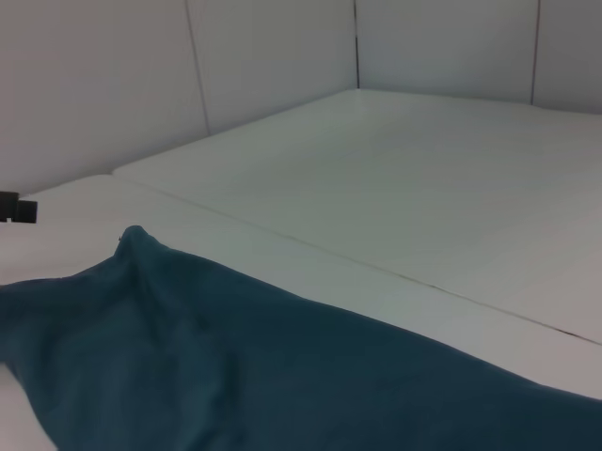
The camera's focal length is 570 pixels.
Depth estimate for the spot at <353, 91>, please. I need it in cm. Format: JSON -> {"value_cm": 124.9}
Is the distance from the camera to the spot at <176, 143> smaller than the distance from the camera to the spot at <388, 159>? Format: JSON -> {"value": false}
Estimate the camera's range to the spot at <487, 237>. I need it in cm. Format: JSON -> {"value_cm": 57.3}
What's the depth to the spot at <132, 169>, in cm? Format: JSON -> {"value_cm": 89.3}
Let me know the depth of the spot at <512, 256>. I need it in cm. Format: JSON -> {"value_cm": 53.5}
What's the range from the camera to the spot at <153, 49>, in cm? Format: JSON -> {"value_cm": 92.1}
